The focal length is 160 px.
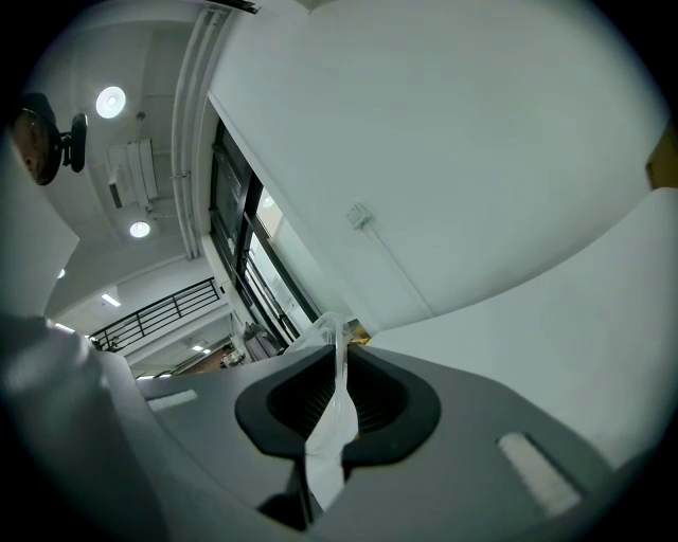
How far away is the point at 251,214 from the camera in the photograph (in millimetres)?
1982

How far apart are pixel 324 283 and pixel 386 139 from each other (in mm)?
1295

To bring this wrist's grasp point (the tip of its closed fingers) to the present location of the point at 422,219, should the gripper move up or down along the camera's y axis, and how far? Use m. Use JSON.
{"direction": "up", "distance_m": 0.211}

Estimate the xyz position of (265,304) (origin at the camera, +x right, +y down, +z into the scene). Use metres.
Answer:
(-1.405, 0.740, 2.812)

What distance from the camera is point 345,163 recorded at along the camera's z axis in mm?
597

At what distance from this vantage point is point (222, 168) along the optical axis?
2.198 m

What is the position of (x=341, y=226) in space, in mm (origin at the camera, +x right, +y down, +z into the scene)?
(11, -185, 728)

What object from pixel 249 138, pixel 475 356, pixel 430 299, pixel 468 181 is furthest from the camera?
pixel 249 138

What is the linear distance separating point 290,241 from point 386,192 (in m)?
1.338

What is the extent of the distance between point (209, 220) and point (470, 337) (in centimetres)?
541.1

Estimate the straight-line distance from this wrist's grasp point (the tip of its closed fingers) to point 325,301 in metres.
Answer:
1.593

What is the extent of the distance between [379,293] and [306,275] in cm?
112.7

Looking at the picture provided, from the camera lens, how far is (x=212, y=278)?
4008mm

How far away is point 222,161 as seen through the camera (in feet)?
6.999

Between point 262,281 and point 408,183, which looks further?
point 262,281

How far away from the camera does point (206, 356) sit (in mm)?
3419

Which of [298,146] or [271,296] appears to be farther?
[271,296]

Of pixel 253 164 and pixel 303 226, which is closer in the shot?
pixel 303 226

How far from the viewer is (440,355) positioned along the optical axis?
14.15 inches

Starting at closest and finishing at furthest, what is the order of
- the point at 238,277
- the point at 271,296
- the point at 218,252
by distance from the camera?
the point at 271,296 < the point at 238,277 < the point at 218,252

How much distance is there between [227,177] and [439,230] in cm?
315.2

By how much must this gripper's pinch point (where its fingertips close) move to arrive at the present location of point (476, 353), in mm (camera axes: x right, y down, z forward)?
(322, 149, 162)

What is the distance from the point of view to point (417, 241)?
536mm

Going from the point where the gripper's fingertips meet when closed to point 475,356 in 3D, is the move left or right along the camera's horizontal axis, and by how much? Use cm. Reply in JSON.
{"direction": "right", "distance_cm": 31.5}

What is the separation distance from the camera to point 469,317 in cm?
38.5

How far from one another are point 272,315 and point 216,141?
3.616 metres

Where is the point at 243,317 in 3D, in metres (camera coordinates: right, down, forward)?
(-2.500, 1.344, 3.653)
